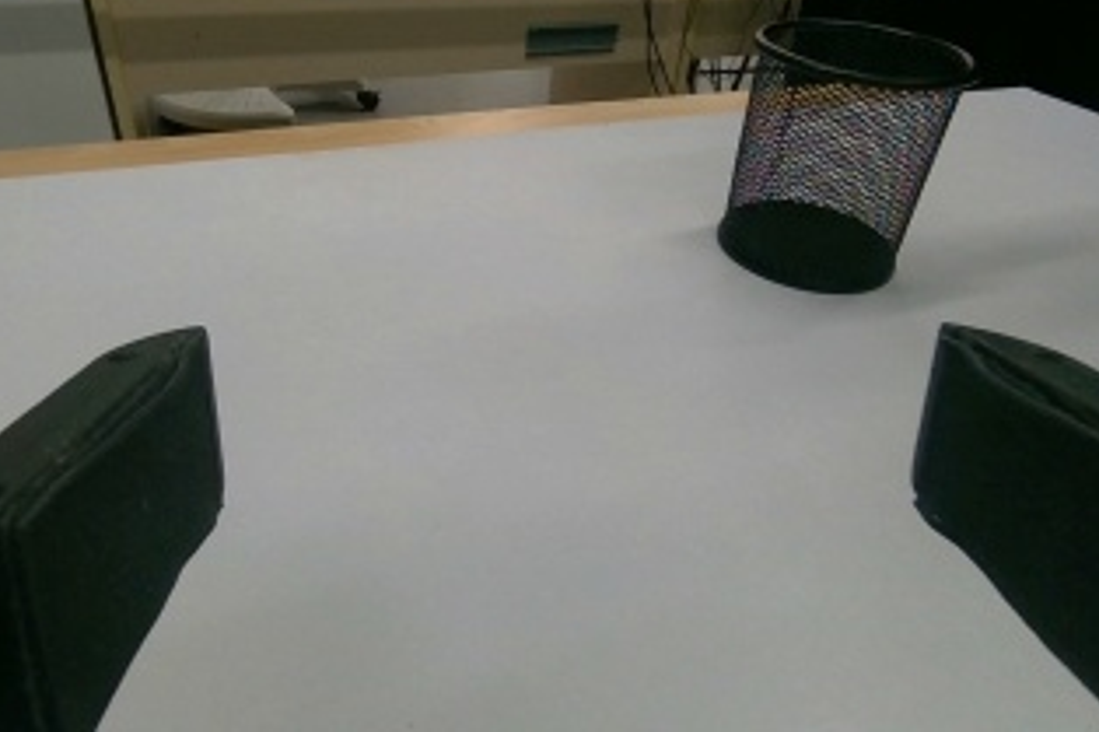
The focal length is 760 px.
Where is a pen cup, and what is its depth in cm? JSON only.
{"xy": [855, 85], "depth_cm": 28.9}
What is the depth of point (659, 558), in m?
0.212
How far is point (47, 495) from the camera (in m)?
0.061
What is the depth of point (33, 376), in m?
0.261
